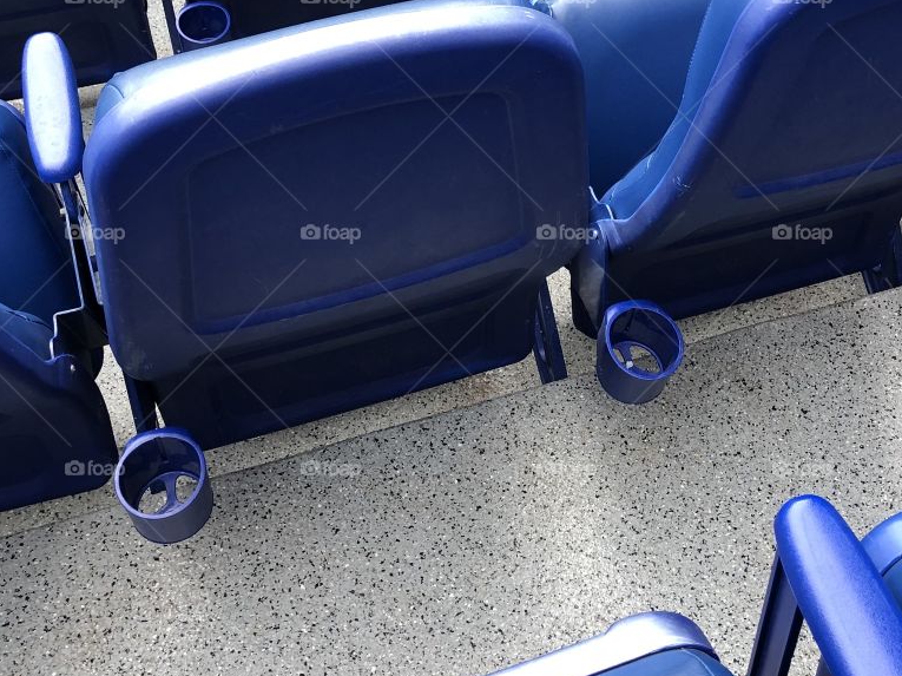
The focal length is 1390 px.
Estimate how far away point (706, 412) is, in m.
1.71
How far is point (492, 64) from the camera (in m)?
1.13
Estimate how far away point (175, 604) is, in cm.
153.3
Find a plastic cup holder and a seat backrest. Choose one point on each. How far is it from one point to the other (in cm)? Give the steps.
Plastic cup holder: pixel (165, 485), depth ≈ 152.8 cm
Seat backrest: pixel (337, 207), depth ≈ 124.9 cm
Difference across the image ≈ 38.9 cm
Depth difference = 152.8 - 124.9 = 27.9 cm
Straight-line distance = √(difference across the image² + depth difference²) = √(38.9² + 27.9²) = 47.9 cm
